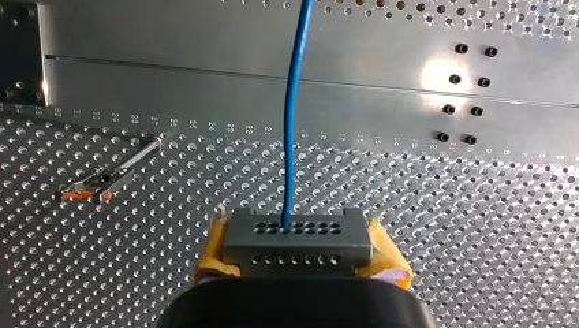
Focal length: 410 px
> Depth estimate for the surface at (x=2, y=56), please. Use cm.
41.0
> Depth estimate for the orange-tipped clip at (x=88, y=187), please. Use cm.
30.0
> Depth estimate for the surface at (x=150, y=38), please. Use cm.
41.0
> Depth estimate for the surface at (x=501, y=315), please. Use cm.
51.1
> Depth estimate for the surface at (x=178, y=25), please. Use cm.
40.6
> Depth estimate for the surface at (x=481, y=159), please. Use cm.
45.0
